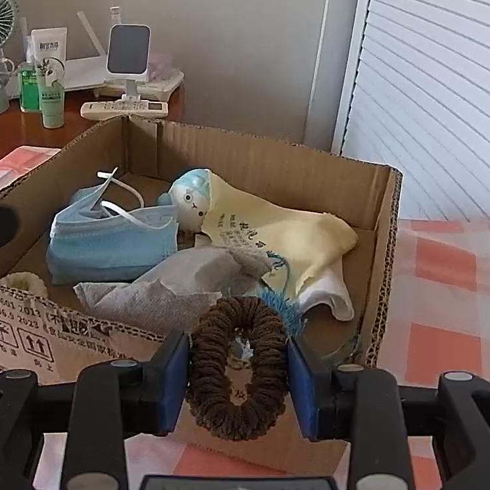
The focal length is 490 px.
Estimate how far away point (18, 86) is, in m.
0.763
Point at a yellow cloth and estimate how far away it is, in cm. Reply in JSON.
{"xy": [242, 220], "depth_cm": 38.2}
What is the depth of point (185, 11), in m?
0.881
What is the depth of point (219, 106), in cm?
100.5
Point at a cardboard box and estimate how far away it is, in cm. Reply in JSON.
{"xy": [8, 327], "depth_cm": 23.2}
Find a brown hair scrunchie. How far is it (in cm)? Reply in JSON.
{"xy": [216, 413], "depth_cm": 13.1}
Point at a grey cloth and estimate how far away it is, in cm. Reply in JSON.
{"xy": [183, 285], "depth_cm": 25.3}
